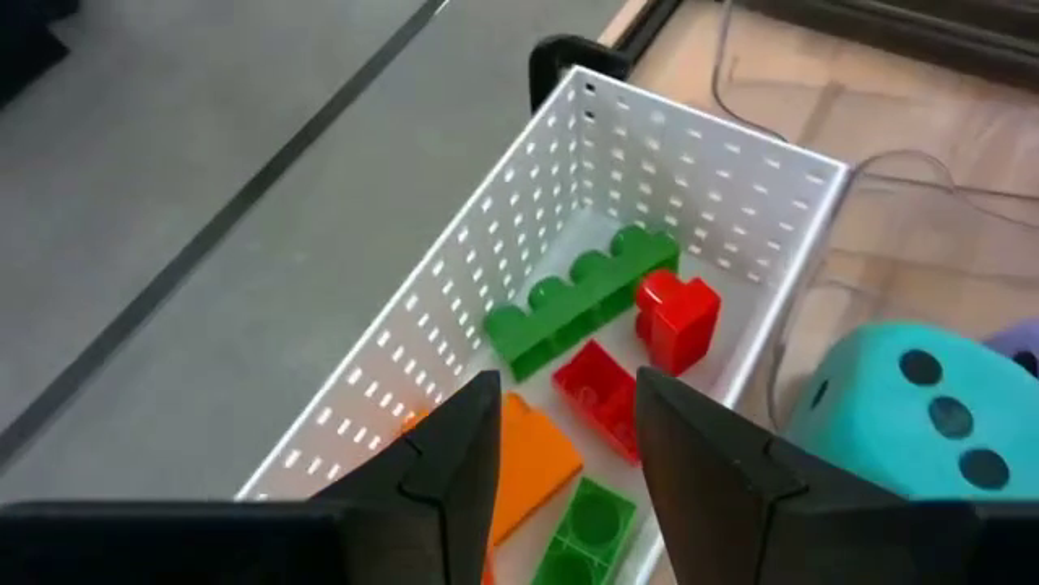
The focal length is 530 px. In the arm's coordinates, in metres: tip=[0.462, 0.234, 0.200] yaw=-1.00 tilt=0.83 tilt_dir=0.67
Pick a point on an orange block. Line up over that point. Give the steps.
Orange block: at (543, 462)
Spot straight below the gripper: (583, 492)
Offset right in the picture ≈ -0.020 m
Offset up in the picture ≈ 0.015 m
Picture right, in the arm's axes = (cos(yaw), sin(yaw)) = (cos(-1.00), sin(-1.00)) = (0.540, -0.841)
Picture up, in the arm's axes = (-sin(yaw), cos(yaw)) = (0.841, 0.540)
Move = offset right * picture right + offset up * picture up = -0.020 * (0.540, -0.841) + 0.015 * (0.841, 0.540) = (0.002, 0.025) m
Target = tip + move = (0.462, 0.234) + (0.002, 0.025) = (0.464, 0.259) m
Distance to move = sqrt(0.002^2 + 0.025^2) = 0.025 m
Lined up before moving (within 0.02 m)? 0.025 >= 0.02, so no
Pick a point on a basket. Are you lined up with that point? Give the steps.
Basket: at (622, 160)
Spot straight below the gripper: (583, 492)
Offset right in the picture ≈ 0.032 m
Offset up in the picture ≈ 0.181 m
Picture right, in the arm's axes = (cos(yaw), sin(yaw)) = (cos(-1.00), sin(-1.00)) = (0.540, -0.841)
Picture up, in the arm's axes = (-sin(yaw), cos(yaw)) = (0.841, 0.540)
Move = offset right * picture right + offset up * picture up = 0.032 * (0.540, -0.841) + 0.181 * (0.841, 0.540) = (0.170, 0.071) m
Target = tip + move = (0.462, 0.234) + (0.170, 0.071) = (0.632, 0.305) m
Distance to move = sqrt(0.170^2 + 0.071^2) = 0.184 m
Lined up (within 0.02 m)? 0.184 >= 0.02, so no
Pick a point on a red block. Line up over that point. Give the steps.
Red block: at (679, 306)
Spot straight below the gripper: (583, 492)
Offset right in the picture ≈ 0.053 m
Offset up in the picture ≈ 0.086 m
Picture right, in the arm's axes = (cos(yaw), sin(yaw)) = (cos(-1.00), sin(-1.00)) = (0.540, -0.841)
Picture up, in the arm's axes = (-sin(yaw), cos(yaw)) = (0.841, 0.540)
Move = offset right * picture right + offset up * picture up = 0.053 * (0.540, -0.841) + 0.086 * (0.841, 0.540) = (0.101, 0.002) m
Target = tip + move = (0.462, 0.234) + (0.101, 0.002) = (0.563, 0.236) m
Distance to move = sqrt(0.101^2 + 0.002^2) = 0.101 m
Lined up before moving (within 0.02 m)? 0.101 >= 0.02, so no
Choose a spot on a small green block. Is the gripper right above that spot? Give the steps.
Small green block: at (575, 307)
Spot straight below the gripper: (583, 492)
Offset right in the picture ≈ 0.000 m
Offset up in the picture ≈ 0.102 m
Picture right, in the arm's axes = (cos(yaw), sin(yaw)) = (cos(-1.00), sin(-1.00)) = (0.540, -0.841)
Picture up, in the arm's axes = (-sin(yaw), cos(yaw)) = (0.841, 0.540)
Move = offset right * picture right + offset up * picture up = 0.000 * (0.540, -0.841) + 0.102 * (0.841, 0.540) = (0.086, 0.055) m
Target = tip + move = (0.462, 0.234) + (0.086, 0.055) = (0.548, 0.289) m
Distance to move = sqrt(0.086^2 + 0.055^2) = 0.102 m
Lined up (within 0.02 m)? 0.102 >= 0.02, so no
